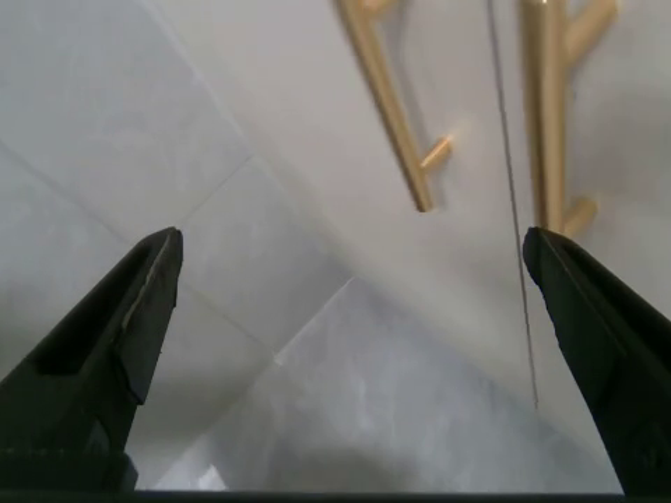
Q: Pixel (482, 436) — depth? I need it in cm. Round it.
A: around 69 cm
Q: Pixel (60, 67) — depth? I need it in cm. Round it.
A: around 45 cm
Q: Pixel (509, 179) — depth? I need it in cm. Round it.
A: around 23 cm
